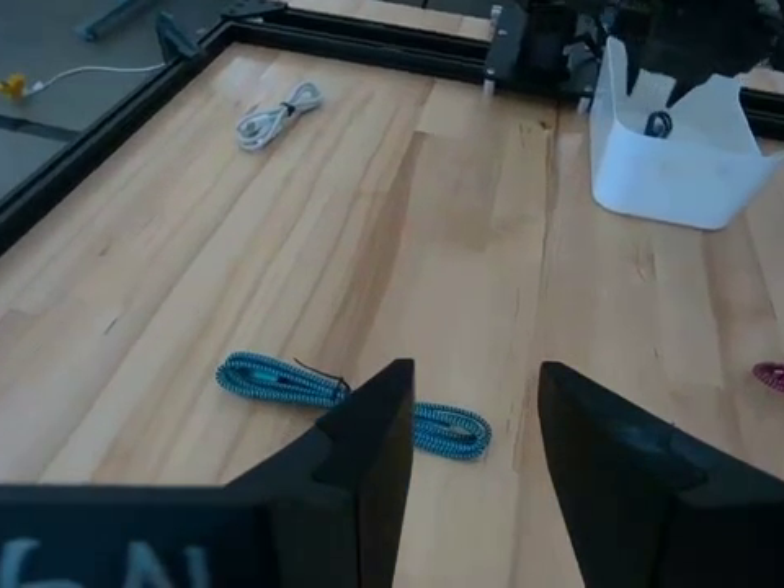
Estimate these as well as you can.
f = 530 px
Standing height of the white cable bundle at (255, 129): 1.8 centimetres
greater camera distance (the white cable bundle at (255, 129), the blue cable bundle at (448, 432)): the white cable bundle
